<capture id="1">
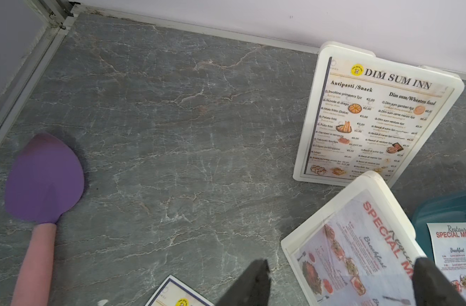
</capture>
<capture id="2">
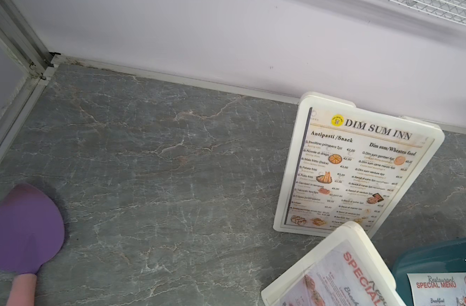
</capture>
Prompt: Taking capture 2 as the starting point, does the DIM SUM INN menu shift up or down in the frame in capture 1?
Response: up

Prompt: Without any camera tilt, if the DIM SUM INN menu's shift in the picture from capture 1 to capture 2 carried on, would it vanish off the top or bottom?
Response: bottom

